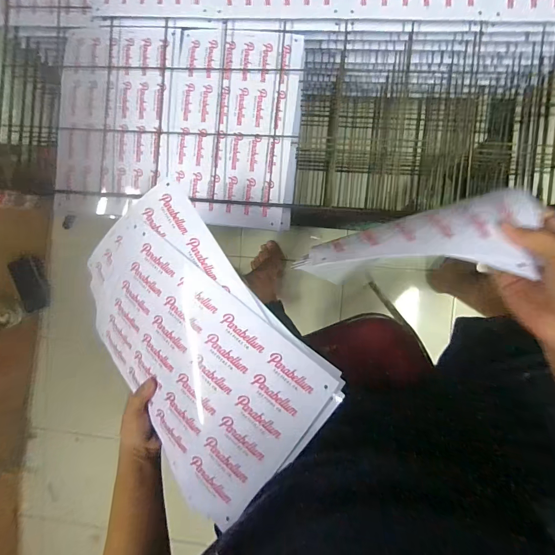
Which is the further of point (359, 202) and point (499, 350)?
point (359, 202)

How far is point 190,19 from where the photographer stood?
54.3 cm

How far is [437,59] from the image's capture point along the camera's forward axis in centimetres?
63.7

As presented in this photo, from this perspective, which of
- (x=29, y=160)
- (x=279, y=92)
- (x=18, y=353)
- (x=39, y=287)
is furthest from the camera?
(x=18, y=353)

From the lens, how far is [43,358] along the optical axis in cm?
107.5

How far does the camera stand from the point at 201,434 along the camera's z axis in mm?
428

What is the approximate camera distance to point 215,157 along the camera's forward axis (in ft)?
1.895

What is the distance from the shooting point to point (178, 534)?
1.475 feet

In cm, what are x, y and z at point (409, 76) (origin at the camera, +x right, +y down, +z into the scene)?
(27.5, -42.6, 71.4)

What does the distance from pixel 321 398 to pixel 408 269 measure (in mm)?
657

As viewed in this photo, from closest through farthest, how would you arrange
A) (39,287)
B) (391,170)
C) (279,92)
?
(279,92), (391,170), (39,287)

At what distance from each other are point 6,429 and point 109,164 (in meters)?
1.181

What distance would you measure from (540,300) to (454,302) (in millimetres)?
705

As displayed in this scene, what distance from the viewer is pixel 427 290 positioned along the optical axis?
98.7 centimetres

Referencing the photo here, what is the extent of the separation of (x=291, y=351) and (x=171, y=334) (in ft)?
0.516

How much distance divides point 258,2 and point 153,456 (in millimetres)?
713

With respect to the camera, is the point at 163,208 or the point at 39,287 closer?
the point at 163,208

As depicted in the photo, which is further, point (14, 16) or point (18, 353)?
point (18, 353)

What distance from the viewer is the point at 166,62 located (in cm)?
55.9

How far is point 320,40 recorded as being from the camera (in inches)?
23.35

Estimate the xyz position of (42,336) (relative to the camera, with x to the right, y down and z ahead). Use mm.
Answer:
(-755, 184, 1062)

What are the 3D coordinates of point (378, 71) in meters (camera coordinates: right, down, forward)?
(0.205, -0.429, 0.696)

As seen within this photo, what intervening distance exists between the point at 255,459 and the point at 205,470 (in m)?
0.064
